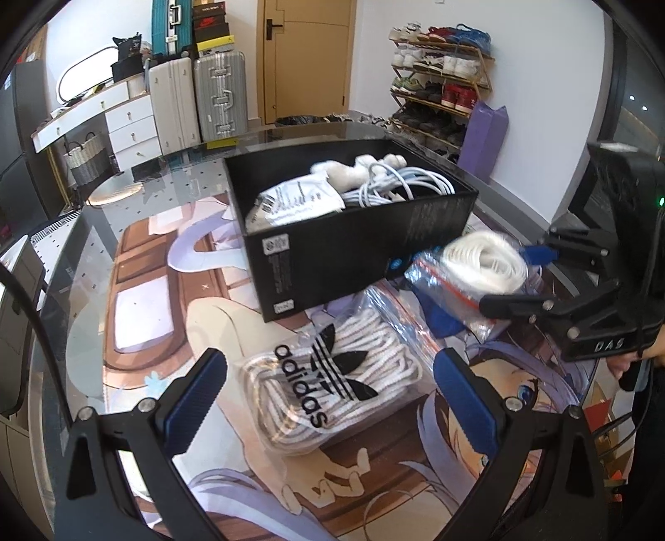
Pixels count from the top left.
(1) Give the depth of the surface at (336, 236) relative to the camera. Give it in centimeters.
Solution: 13.8cm
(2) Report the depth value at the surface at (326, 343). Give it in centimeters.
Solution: 12.9cm
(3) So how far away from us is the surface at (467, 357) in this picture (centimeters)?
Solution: 15.4cm
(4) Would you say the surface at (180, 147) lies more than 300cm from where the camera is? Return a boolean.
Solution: false
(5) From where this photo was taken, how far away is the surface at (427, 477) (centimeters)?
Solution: 10.1cm
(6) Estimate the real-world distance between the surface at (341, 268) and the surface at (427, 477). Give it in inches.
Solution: 5.4in
